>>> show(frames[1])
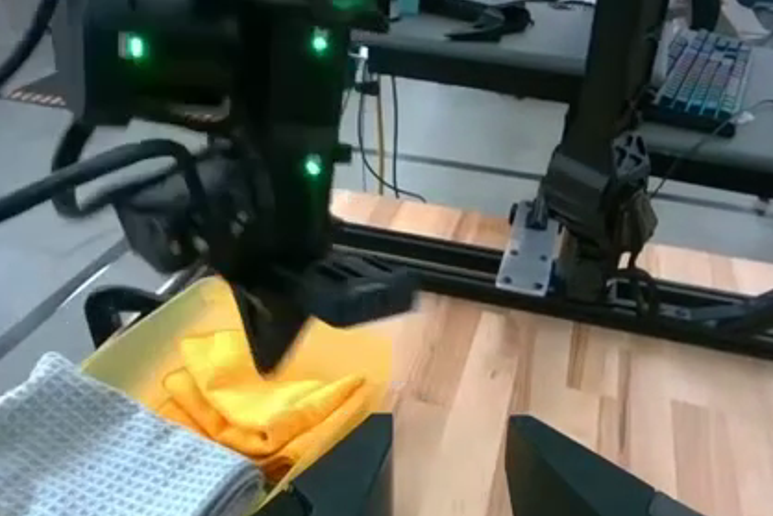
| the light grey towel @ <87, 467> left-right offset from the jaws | 20.2 centimeters left |
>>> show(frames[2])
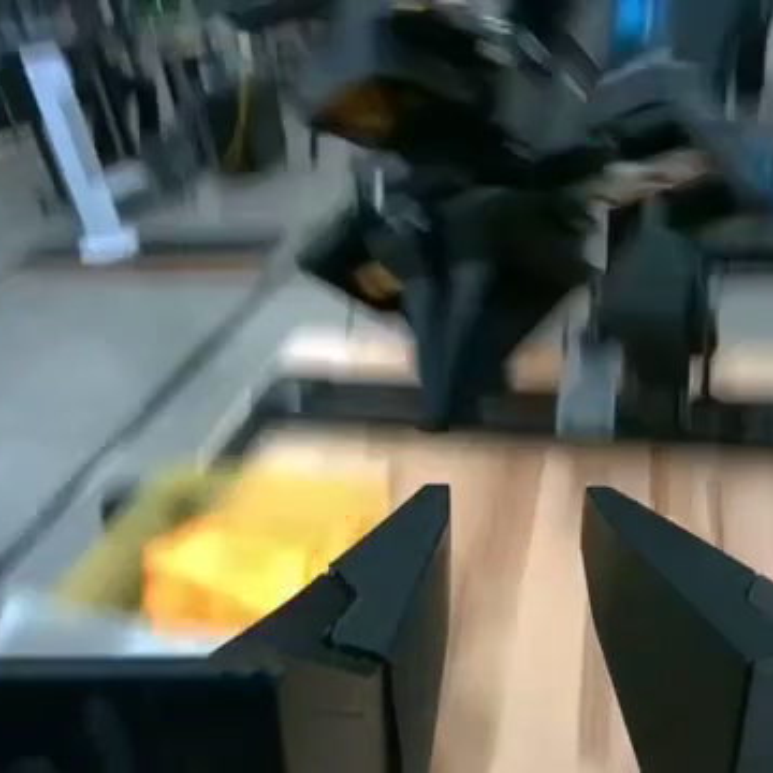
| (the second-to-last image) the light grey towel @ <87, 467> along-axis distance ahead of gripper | 22.0 centimeters |
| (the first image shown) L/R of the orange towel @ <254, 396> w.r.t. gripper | Left |
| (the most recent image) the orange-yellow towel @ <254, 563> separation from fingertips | 40.8 centimeters |
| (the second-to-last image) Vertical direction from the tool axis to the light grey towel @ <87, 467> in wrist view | Down |
